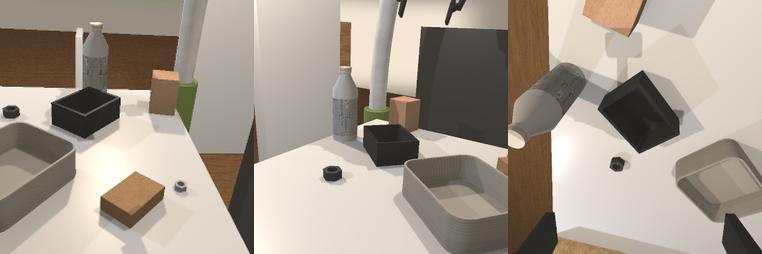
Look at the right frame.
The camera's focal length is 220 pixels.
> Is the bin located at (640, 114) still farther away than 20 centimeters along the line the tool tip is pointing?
yes
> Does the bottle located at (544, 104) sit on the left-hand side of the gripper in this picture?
yes
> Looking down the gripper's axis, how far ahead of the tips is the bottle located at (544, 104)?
18.1 centimeters
